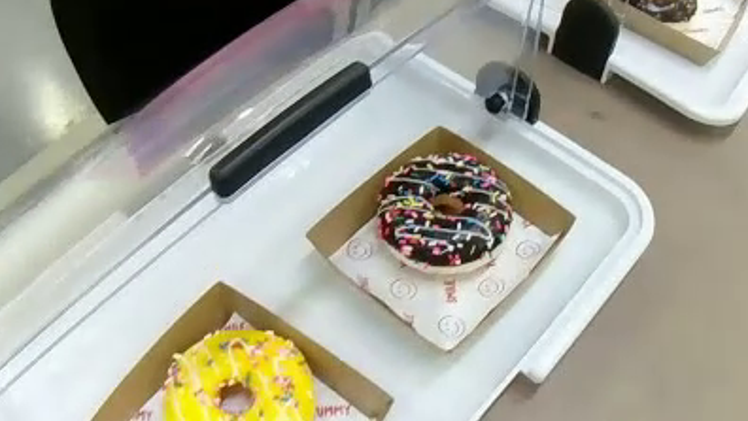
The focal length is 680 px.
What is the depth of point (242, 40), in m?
0.358
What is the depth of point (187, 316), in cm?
42.6
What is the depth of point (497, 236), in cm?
45.4
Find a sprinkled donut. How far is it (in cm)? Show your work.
Location: (444, 216)
Edge pixels: (378, 213), (512, 213)
Size in pixels = 512 - 378 = 134 px
True size ≈ 9.2 cm
Depth = focal length · true size / size in pixels = 680 · 9.2 / 134 = 46.7 cm
